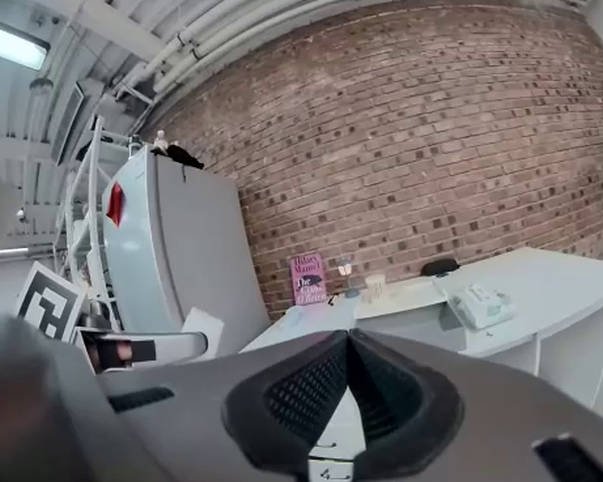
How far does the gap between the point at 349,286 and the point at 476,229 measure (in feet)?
2.232

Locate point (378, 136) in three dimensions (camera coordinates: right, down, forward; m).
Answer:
(0.368, -0.530, 0.864)

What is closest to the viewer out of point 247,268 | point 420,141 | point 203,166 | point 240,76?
point 420,141

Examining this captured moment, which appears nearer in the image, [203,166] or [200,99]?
[203,166]

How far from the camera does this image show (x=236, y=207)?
109.9 cm

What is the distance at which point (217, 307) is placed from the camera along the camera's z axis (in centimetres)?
82.3

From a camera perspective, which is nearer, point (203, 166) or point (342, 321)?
point (342, 321)

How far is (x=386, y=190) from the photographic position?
2.850 feet

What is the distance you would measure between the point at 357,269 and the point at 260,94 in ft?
4.066

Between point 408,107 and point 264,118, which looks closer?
point 408,107

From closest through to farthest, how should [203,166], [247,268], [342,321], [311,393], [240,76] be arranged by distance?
[311,393] < [342,321] < [203,166] < [247,268] < [240,76]

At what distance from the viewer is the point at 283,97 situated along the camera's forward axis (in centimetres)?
106.4

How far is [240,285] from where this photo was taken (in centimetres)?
98.7

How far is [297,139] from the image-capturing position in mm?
1038

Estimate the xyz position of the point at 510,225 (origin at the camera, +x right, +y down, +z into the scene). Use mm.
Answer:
(995, -70, 623)

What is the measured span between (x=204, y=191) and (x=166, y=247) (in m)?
0.337

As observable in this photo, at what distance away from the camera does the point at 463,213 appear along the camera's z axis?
0.725 m

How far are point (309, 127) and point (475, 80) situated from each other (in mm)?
988

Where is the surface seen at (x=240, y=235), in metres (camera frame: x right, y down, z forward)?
(-0.331, -0.027, 1.078)

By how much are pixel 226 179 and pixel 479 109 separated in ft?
4.624

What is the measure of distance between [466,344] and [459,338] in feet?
0.076

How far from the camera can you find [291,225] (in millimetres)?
1081

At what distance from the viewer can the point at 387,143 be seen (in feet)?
2.784
